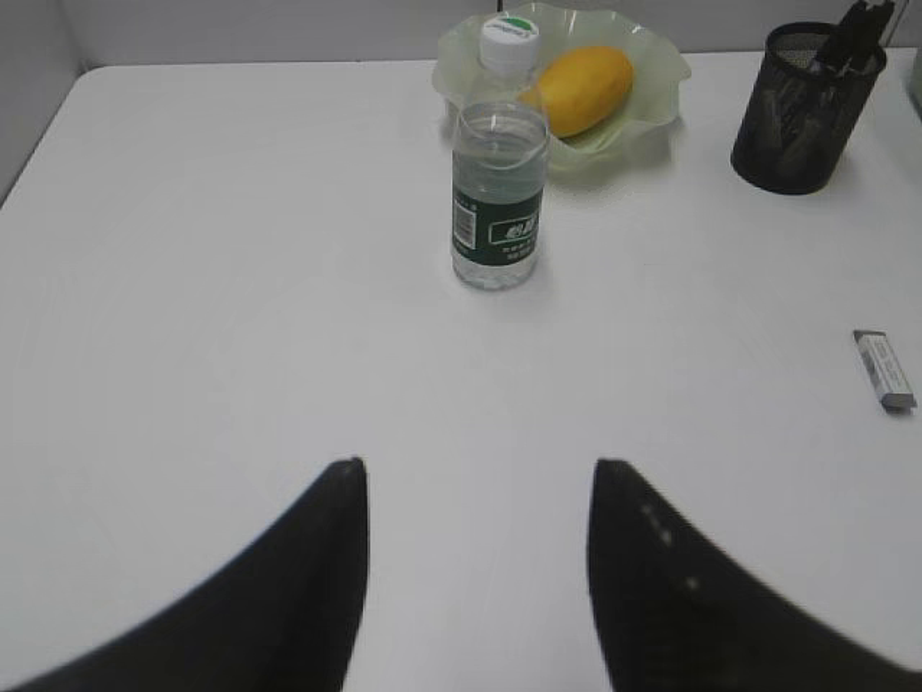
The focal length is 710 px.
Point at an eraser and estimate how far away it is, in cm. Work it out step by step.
Location: (882, 369)
Endpoints: (867, 330), (903, 414)
Size in the image = √((903 − 867)² + (414 − 330)²) = 91 px
Physical size ≈ 5.6 cm
Depth = focal length × physical size / size in the image = 710 × 5.6 / 91 = 43.7 cm
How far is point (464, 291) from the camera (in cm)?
48.2
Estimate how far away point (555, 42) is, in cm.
65.3
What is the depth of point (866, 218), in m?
0.537
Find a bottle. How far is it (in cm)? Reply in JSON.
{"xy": [500, 189], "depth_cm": 42.1}
